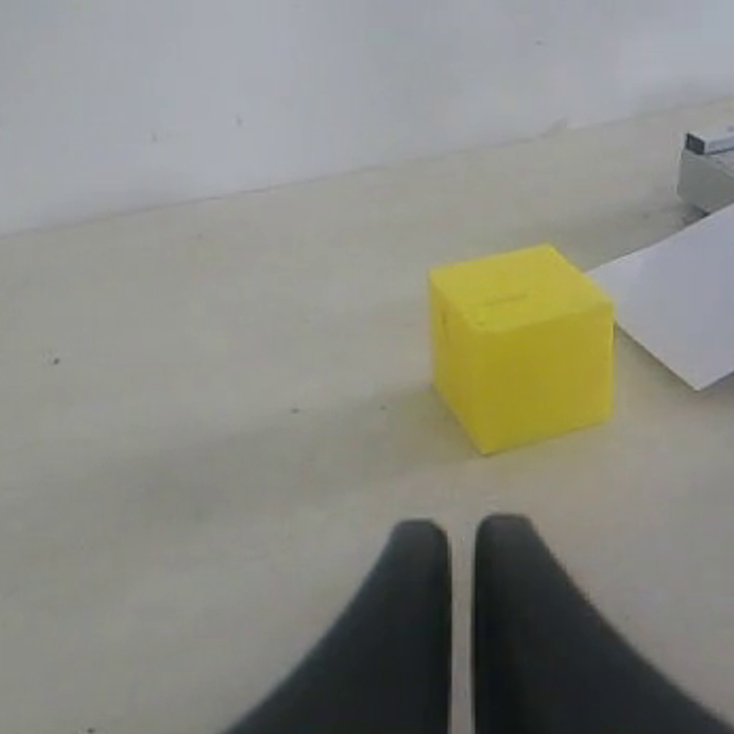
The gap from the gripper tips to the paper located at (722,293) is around 39 cm.
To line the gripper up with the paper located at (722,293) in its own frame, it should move 13 cm right and 7 cm down.
